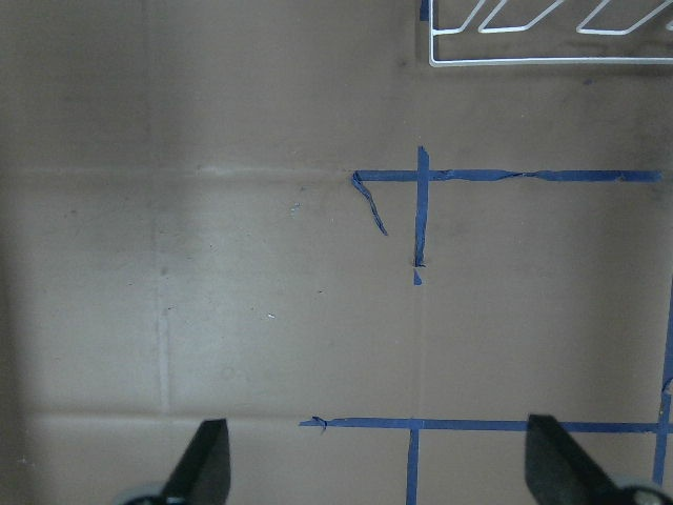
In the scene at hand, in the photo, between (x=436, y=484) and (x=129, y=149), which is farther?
(x=436, y=484)

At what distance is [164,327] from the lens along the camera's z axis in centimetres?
47.9

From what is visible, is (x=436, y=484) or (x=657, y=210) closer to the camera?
(x=657, y=210)

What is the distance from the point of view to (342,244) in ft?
1.516

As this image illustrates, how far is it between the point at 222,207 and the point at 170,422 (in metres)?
0.223

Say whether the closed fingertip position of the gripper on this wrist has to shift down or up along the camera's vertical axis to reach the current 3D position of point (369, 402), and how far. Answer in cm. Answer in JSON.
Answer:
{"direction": "down", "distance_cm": 9.0}

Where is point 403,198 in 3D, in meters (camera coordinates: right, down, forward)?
(0.060, -0.050, 0.454)

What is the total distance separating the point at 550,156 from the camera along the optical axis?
1.460 feet

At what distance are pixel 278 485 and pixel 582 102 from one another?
18.44 inches

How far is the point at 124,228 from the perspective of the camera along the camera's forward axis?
46.8cm

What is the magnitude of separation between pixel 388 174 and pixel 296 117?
0.100m

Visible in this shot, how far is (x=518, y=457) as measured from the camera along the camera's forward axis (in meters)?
0.482

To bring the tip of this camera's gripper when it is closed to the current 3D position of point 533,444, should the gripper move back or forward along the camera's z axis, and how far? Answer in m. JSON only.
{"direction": "back", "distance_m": 0.020}

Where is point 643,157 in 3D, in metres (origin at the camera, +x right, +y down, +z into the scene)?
(0.276, -0.086, 0.442)

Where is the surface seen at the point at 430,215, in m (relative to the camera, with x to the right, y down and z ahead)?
(0.086, -0.035, 0.456)

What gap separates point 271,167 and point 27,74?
24.3 centimetres

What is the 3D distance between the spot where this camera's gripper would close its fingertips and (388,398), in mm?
332

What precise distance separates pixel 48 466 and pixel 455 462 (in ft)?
1.369

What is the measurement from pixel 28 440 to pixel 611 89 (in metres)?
0.660

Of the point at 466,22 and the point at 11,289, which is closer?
the point at 466,22

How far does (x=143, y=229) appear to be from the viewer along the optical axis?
46.7 cm

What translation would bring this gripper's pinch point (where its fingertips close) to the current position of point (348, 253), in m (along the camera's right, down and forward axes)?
(-0.002, -0.057, 0.303)

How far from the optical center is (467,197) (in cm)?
45.2

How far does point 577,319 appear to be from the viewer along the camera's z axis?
46.3 centimetres

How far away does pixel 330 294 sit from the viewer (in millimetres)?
468
